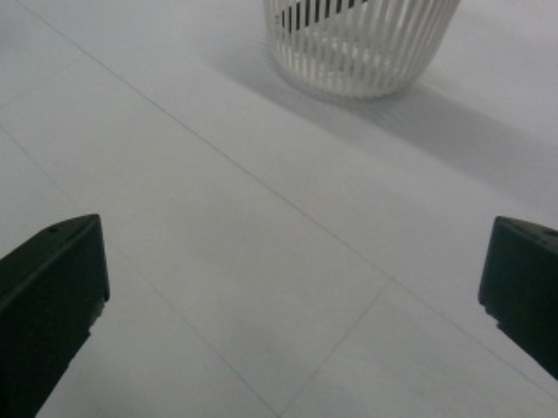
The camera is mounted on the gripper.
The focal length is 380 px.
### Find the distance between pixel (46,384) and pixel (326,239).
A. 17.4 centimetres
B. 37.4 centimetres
A. 17.4 centimetres

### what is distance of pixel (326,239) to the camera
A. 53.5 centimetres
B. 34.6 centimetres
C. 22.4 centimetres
C. 22.4 centimetres

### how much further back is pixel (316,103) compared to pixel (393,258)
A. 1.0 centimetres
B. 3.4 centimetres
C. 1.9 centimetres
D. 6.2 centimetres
D. 6.2 centimetres

